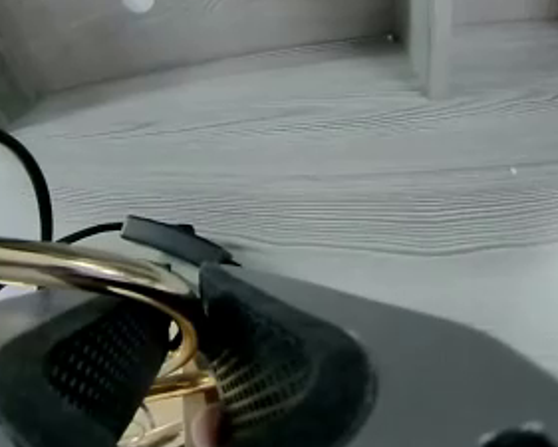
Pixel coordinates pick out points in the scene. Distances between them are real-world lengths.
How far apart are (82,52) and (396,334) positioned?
61.3cm

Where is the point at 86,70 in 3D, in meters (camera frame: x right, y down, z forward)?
(-0.372, -0.286, 0.450)

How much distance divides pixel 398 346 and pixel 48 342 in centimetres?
7.6

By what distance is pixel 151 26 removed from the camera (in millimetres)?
376

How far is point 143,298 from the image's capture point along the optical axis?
0.090m

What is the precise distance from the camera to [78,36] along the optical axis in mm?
380

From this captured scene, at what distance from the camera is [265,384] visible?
0.302ft

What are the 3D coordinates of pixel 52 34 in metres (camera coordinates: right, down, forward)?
(-0.417, -0.336, 0.374)

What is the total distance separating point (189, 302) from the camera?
106mm

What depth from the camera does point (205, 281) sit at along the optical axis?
0.358 feet

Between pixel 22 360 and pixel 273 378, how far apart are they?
0.063m

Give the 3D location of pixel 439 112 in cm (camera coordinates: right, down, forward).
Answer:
(16.5, -9.8, 28.7)

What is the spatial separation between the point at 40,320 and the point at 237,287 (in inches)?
2.31

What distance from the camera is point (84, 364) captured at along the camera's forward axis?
0.067 metres

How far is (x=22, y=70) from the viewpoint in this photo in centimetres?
44.6

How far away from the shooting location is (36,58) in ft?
1.377
